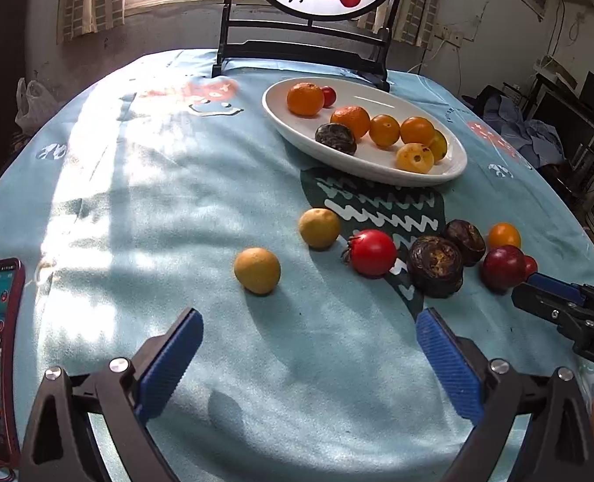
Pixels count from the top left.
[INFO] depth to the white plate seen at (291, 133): 223 millimeters
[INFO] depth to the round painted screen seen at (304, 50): 457 millimeters
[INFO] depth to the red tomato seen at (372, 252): 164 millimeters
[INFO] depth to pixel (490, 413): 45 millimeters
